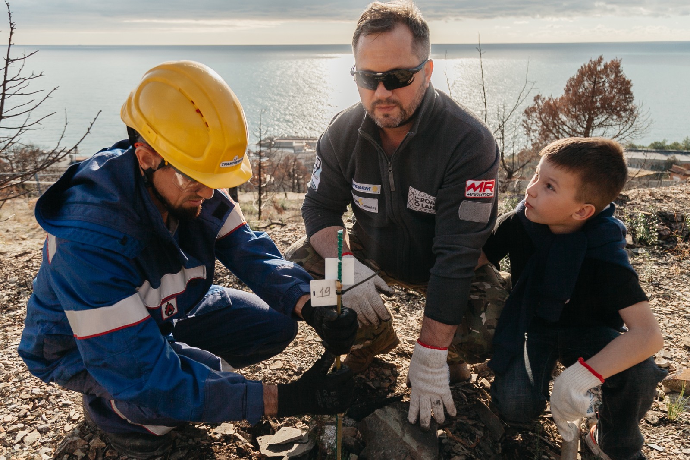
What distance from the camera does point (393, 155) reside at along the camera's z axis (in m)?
2.82

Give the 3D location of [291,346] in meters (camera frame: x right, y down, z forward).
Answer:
(-0.39, 0.86, 3.40)

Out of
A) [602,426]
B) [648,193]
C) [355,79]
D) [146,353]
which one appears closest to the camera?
[146,353]

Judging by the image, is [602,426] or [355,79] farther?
[355,79]

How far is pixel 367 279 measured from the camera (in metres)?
2.43

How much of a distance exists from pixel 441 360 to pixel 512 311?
527 millimetres

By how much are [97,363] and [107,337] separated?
130mm

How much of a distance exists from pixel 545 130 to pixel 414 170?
687 inches

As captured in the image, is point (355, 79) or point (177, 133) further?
point (355, 79)

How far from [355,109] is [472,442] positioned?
214 centimetres

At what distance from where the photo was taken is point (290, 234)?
544 cm

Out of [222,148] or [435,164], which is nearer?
[222,148]

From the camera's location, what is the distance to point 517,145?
18219 millimetres

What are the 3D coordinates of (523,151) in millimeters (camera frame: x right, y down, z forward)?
(7569, -3333, 19656)

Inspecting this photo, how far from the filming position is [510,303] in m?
2.69

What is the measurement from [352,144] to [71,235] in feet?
5.74

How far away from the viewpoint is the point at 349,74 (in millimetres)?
3084

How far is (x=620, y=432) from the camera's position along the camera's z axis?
2248mm

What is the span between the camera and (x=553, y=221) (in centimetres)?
247

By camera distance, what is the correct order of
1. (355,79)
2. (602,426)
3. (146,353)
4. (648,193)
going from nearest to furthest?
(146,353)
(602,426)
(355,79)
(648,193)

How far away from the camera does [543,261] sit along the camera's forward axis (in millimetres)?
2568

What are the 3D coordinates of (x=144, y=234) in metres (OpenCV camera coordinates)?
(-0.90, 0.02, 2.08)

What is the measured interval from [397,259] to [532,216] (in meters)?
0.96
